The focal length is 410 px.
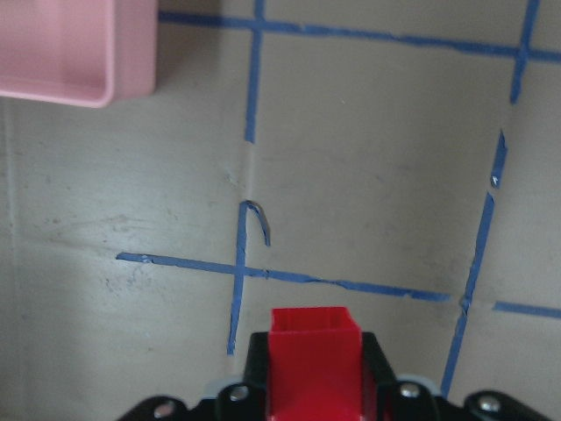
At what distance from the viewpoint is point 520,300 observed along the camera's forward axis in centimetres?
41.7

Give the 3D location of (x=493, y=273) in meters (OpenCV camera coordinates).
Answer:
(0.213, 0.063, 0.412)

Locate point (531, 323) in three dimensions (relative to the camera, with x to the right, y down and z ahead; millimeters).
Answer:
(259, 117, 422)

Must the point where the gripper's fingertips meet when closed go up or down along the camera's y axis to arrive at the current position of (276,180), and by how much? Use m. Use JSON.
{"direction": "up", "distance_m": 0.088}

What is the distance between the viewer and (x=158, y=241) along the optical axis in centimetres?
43.2

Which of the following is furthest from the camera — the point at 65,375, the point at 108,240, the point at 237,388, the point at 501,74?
the point at 65,375

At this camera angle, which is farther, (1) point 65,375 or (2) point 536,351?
(1) point 65,375

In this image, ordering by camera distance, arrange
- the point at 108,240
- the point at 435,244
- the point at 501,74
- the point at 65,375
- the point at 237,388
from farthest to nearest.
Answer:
1. the point at 65,375
2. the point at 108,240
3. the point at 435,244
4. the point at 501,74
5. the point at 237,388

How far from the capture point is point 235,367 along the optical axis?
462mm

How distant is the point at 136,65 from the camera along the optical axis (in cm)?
33.3

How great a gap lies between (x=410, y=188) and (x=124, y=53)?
277 mm

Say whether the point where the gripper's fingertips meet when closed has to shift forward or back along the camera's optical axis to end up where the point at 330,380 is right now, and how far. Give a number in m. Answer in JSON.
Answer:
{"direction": "back", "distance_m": 0.020}

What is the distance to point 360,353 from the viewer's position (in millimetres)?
141

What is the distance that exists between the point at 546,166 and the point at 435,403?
0.357m

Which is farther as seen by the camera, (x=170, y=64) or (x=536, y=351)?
(x=536, y=351)

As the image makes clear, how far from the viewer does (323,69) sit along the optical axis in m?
0.376

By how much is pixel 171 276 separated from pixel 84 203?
11.9cm

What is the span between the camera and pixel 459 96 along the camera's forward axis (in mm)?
372

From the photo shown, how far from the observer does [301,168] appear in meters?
0.400

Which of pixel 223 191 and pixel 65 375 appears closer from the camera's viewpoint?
pixel 223 191

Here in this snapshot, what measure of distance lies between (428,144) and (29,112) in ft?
1.292

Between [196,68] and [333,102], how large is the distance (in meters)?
0.132

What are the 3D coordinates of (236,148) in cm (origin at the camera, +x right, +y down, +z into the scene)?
(-4.5, -6.1, 40.0)

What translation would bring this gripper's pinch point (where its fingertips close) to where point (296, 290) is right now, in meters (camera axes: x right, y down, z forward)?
(0.004, 0.028, 0.273)

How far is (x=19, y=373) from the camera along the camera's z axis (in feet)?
1.602

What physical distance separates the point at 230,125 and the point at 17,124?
0.719 feet

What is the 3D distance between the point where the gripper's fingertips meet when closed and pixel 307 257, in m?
0.264
